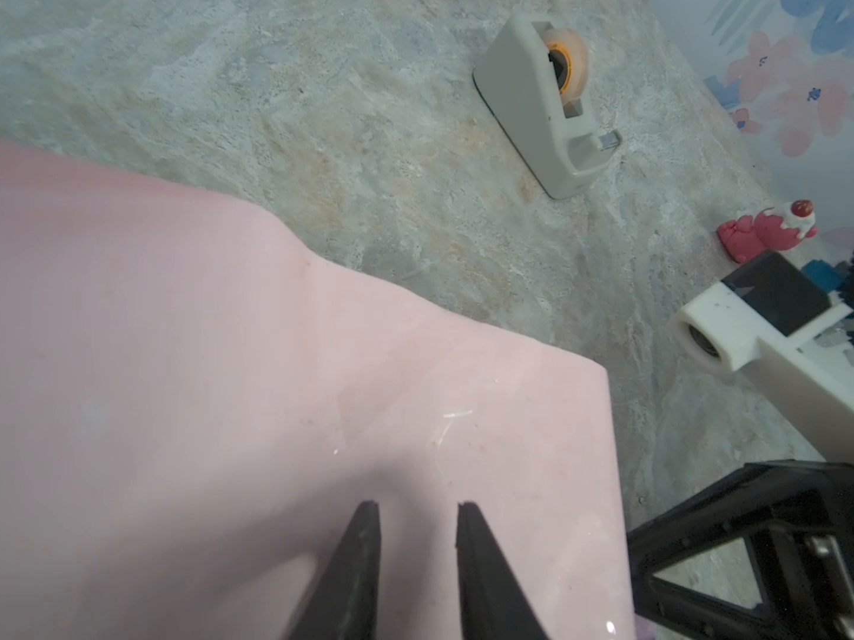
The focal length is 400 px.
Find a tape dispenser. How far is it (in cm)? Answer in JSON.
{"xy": [545, 110], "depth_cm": 27.3}
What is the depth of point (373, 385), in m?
0.118
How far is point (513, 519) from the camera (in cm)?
11.5
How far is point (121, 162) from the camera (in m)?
0.184
